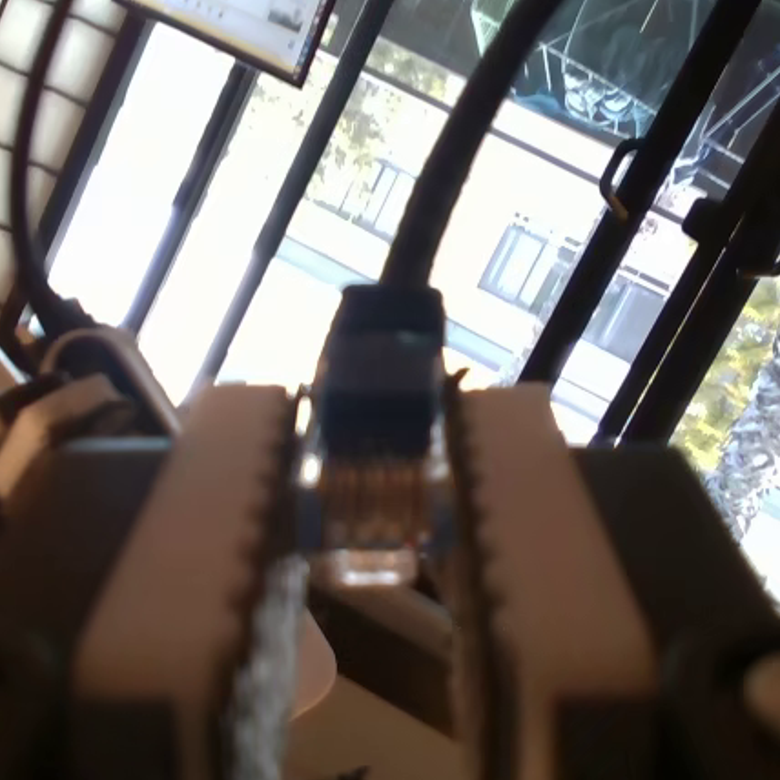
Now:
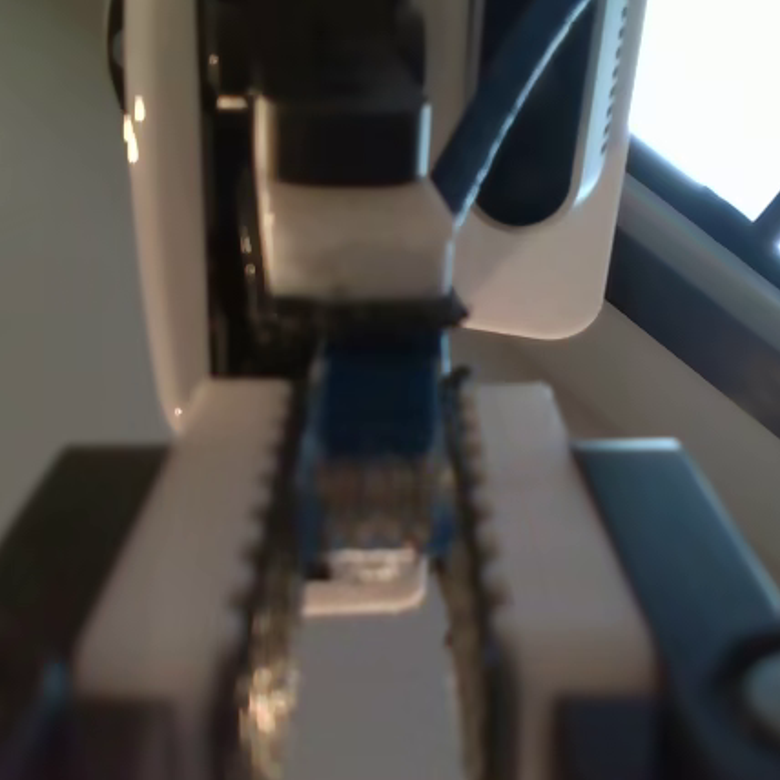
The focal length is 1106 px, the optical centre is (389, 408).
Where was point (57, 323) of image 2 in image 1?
out of view
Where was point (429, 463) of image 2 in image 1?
moved
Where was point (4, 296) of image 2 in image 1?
out of view
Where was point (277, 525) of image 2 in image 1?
on the gripper
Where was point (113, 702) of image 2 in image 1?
on the gripper
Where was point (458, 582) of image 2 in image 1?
on the gripper
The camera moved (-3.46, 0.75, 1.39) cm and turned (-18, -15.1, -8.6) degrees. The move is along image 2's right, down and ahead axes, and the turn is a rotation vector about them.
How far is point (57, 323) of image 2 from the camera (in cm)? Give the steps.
Same point in image 1: out of view, so can't triangulate
Estimated depth ~ 208.7 cm
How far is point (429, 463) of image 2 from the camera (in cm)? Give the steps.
Same point in image 1: it moved, so can't triangulate
Estimated depth ~ 11.3 cm
